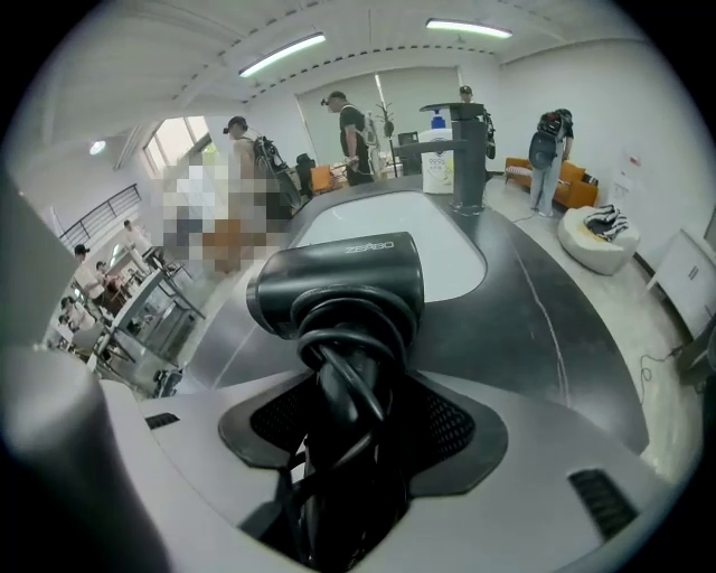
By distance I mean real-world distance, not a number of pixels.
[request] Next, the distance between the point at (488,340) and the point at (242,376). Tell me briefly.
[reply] 24.4 cm or so.
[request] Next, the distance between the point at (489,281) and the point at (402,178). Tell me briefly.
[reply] 54.2 cm or so.
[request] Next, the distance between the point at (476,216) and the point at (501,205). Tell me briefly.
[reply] 258.7 cm or so.
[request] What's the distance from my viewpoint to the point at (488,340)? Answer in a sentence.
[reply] The depth is 11.8 cm.
